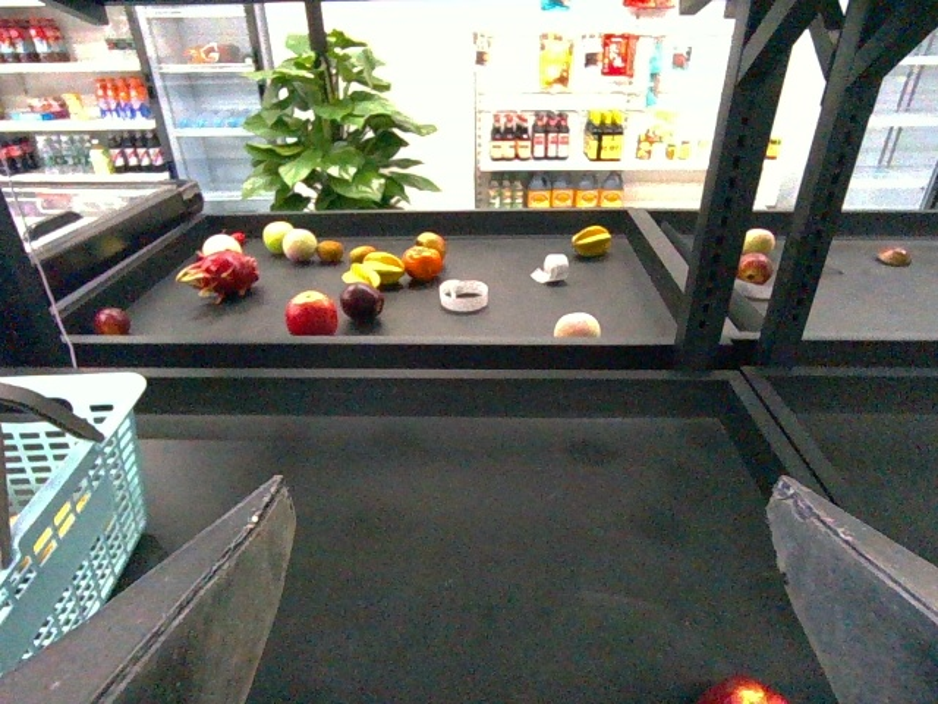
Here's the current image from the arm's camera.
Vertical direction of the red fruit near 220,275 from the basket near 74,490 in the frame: up
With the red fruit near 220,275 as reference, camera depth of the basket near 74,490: closer.
